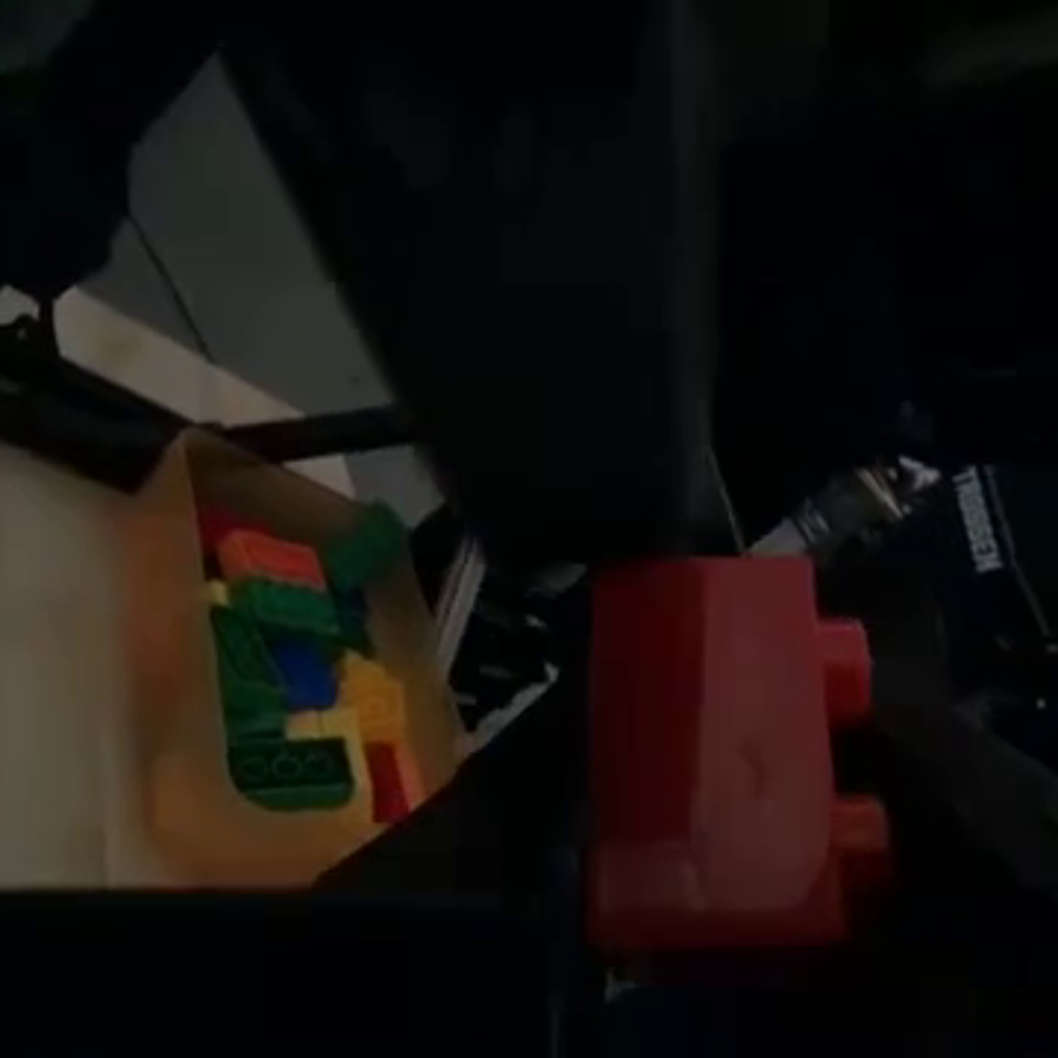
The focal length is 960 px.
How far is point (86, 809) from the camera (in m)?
0.43
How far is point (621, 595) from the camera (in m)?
0.09
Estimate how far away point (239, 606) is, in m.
0.53
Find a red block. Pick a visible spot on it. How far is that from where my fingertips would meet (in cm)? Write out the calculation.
Where the fingertips would meet: pixel (736, 704), depth: about 11.0 cm
Red block: pixel (730, 677), depth: about 8.3 cm
Ahead = object depth - fingertip depth = 8.3 - 11.0 = -2.7 cm
Right of the fingertips: about -0.3 cm
Down from the fingertips: about -0.7 cm
Total distance = sqrt(ahead^2 + right^2 + down^2) = sqrt((-2.7)^2 + (-0.3)^2 + (-0.7)^2) = 2.8 cm
